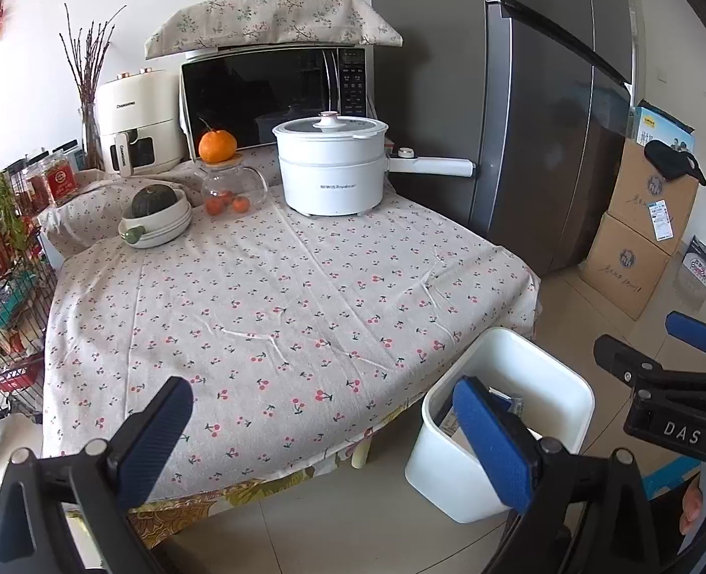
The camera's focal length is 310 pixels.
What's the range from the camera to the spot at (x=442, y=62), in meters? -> 0.618 m
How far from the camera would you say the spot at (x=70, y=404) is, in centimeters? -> 23.4 cm
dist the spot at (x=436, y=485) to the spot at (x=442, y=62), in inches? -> 35.6 in
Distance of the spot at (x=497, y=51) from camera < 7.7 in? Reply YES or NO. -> NO
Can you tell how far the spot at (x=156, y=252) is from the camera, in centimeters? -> 52.6 cm
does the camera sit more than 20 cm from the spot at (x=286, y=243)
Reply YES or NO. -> YES
